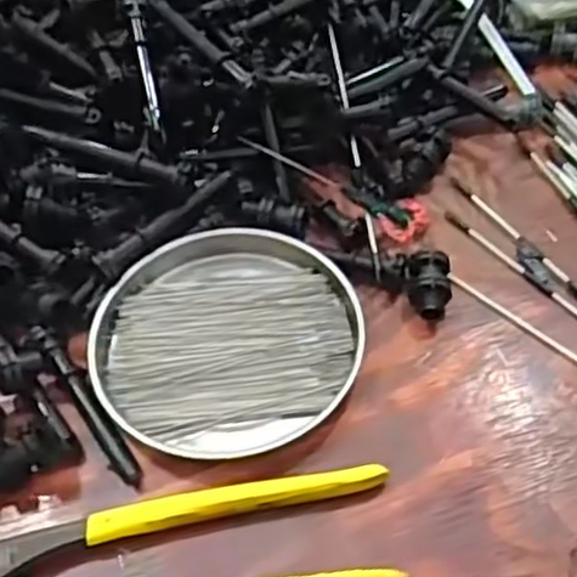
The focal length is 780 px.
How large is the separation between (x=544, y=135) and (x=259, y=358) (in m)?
0.245

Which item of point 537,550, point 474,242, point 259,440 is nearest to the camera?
point 537,550

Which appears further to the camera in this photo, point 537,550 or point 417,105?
point 417,105

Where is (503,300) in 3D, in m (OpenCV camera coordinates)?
(0.124, 0.007, 0.440)

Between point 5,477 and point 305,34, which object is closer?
point 5,477

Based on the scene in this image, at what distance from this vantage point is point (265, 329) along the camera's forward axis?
1.393 ft

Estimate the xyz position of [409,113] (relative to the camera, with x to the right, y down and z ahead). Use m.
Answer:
(0.081, -0.116, 0.514)

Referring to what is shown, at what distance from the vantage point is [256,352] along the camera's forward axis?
16.42 inches

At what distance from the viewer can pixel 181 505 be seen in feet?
1.202

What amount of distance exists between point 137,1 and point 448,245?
0.763 ft

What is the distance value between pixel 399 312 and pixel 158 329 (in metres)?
0.129

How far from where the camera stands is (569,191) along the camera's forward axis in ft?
1.557

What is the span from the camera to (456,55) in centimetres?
52.2

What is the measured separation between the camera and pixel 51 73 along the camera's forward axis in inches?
18.84

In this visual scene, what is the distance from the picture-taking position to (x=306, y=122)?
1.519 ft

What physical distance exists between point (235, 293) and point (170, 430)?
0.085 m

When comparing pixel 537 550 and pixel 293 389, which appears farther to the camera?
pixel 293 389

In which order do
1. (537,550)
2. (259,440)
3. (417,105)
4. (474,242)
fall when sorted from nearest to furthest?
1. (537,550)
2. (259,440)
3. (474,242)
4. (417,105)

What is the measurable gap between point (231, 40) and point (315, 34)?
6.0 centimetres

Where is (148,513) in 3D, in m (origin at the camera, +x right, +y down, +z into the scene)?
(-0.062, 0.101, 0.364)

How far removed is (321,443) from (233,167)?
0.581 ft

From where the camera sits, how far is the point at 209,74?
45.9 centimetres

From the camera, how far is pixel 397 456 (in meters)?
0.380
